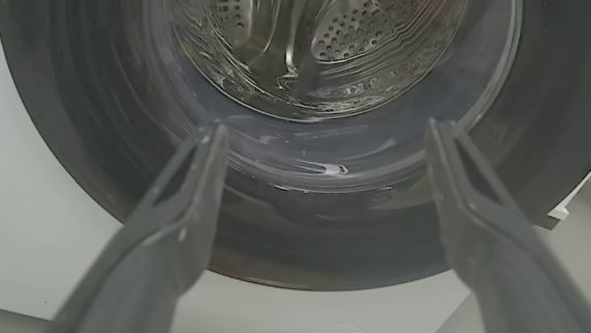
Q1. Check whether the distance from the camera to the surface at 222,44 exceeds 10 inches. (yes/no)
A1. yes

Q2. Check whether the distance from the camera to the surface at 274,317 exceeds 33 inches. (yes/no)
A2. no

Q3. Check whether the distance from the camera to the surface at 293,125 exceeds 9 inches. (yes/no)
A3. yes

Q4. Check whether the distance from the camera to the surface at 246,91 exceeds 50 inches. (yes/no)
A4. no

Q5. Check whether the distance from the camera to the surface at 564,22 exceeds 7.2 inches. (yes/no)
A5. yes

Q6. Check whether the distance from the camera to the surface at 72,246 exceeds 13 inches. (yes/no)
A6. yes

